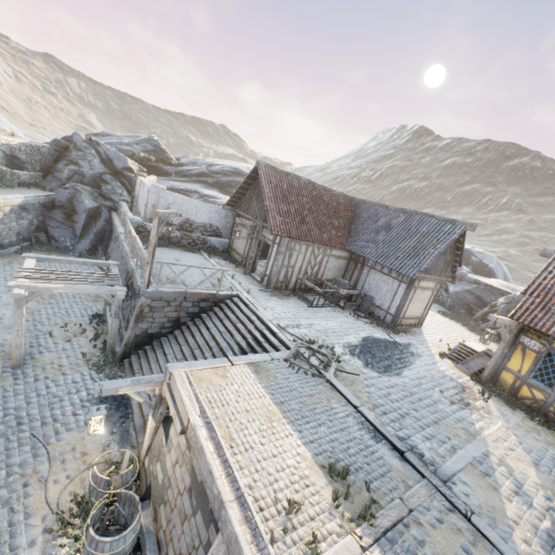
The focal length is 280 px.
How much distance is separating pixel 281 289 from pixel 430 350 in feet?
25.5

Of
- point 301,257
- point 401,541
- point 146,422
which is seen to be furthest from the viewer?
point 301,257

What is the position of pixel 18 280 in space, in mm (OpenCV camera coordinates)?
(-8424, 99, 9031)

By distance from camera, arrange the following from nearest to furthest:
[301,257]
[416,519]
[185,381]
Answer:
[416,519] < [185,381] < [301,257]

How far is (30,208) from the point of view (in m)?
18.0

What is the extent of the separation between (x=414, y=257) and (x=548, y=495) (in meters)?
9.31

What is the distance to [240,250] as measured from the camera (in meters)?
17.1

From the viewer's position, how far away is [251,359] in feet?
27.0

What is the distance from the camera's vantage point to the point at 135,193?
2041cm

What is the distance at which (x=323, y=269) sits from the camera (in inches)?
629

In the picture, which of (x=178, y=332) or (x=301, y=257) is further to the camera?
(x=301, y=257)

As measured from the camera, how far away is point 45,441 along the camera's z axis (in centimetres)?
755

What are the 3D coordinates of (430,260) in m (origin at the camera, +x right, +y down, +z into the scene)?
(7.17, -0.79, 13.01)

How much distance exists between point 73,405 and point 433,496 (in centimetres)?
1013

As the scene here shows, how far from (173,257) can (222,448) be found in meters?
11.6

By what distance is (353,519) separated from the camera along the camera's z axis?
15.3 feet

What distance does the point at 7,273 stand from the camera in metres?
14.8

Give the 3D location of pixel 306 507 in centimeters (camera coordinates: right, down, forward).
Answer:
(49, 389, 469)

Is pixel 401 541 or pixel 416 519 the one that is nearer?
pixel 401 541

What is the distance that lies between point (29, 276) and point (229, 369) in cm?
775

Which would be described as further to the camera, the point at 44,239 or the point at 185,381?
the point at 44,239

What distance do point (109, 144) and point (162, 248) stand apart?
16.9 metres

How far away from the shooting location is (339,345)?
1081 centimetres
